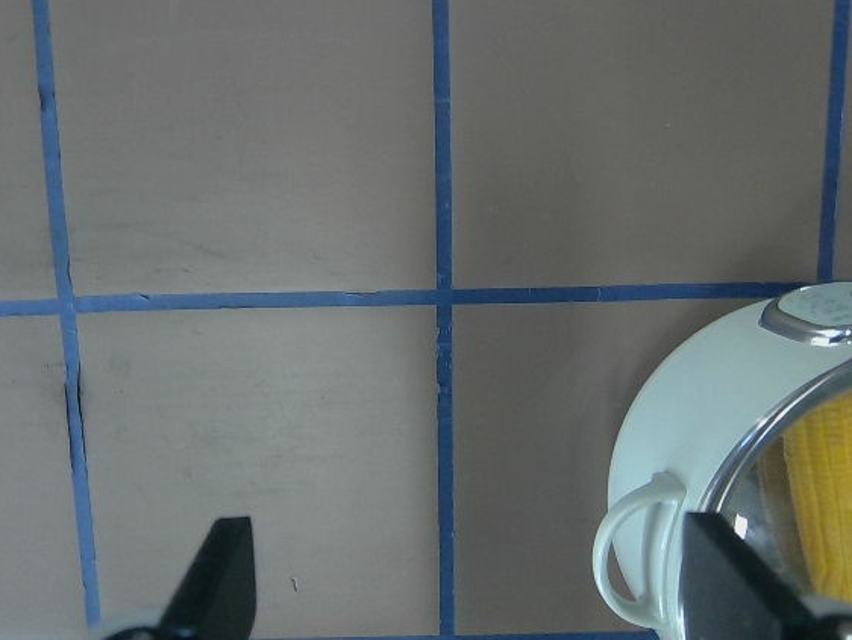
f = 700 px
Q1. How far is it, along the gripper's heading, from the fingertips to the corn at (836, 449)? (Unit: metres) No need to be exact.
A1. 0.19

Q2. need to line the fingers up with the corn at (836, 449), which way, left or right?
A2. right

